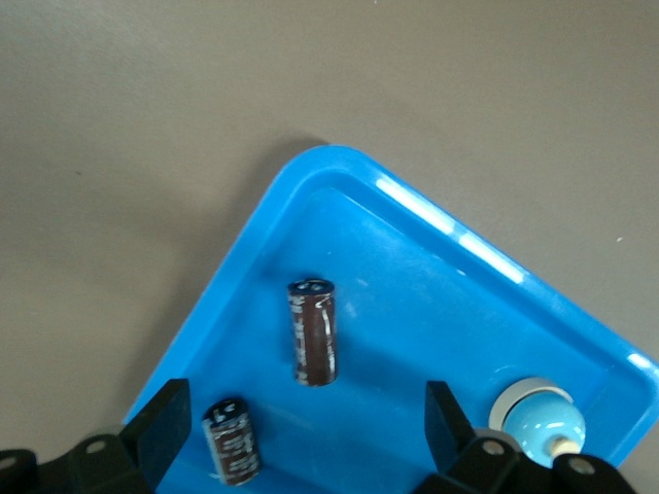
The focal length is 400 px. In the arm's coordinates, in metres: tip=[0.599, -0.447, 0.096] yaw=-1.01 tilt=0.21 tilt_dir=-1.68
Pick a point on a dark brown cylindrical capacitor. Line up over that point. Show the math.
Dark brown cylindrical capacitor: at (310, 295)
Spot straight below the gripper: (294, 329)
Offset right in the picture: about 0.011 m
Offset up in the picture: about 0.021 m
Picture right, in the arm's axes = (cos(yaw), sin(yaw)) = (cos(-1.01), sin(-1.01)) = (0.532, -0.847)
Picture up, in the arm's axes = (-sin(yaw), cos(yaw)) = (0.847, 0.532)
Move = offset right * picture right + offset up * picture up = 0.011 * (0.532, -0.847) + 0.021 * (0.847, 0.532) = (0.024, 0.002) m
New position = tip + move = (0.599, -0.447) + (0.024, 0.002) = (0.623, -0.445) m
Distance to move = sqrt(0.024^2 + 0.002^2) = 0.024 m
Lined up before moving (within 0.02 m)? 0.024 >= 0.02, so no
